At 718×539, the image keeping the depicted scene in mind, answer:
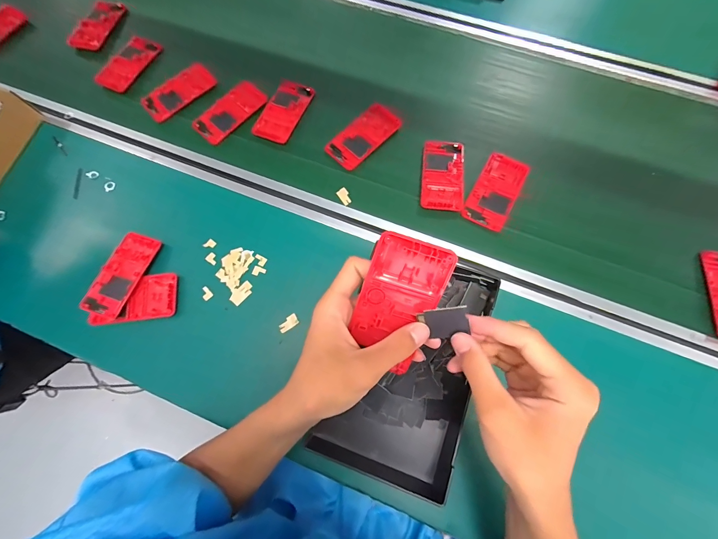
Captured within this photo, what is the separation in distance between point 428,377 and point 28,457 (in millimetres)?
1755

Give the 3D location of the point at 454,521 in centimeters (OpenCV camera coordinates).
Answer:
(11.3, 29.7, 37.6)

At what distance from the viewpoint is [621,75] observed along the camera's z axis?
0.578 m

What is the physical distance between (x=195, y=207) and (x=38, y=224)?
228 millimetres

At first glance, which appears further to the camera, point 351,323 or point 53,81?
point 53,81

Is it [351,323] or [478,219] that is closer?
[351,323]

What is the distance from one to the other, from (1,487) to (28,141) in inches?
57.98

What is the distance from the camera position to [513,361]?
26.4 cm

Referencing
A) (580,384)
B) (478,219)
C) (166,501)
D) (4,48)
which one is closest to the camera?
(580,384)

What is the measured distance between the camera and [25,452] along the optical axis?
4.127ft

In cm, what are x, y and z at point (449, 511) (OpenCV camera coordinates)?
(10.9, 29.0, 38.2)

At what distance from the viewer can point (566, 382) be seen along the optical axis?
0.700 ft

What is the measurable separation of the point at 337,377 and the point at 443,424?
218mm

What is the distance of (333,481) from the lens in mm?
412

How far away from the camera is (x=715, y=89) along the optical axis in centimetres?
53.3

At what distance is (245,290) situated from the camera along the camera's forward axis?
44.9 centimetres

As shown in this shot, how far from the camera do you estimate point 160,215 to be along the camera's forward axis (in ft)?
1.870

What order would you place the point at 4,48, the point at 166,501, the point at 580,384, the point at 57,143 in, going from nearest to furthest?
the point at 580,384
the point at 166,501
the point at 57,143
the point at 4,48

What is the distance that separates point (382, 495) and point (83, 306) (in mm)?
467

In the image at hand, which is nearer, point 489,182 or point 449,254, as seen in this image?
point 449,254

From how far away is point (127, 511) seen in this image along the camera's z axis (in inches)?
8.75

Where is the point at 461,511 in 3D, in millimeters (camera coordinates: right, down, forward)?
(121, 286, 377)

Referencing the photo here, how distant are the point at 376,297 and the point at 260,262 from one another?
0.261 meters
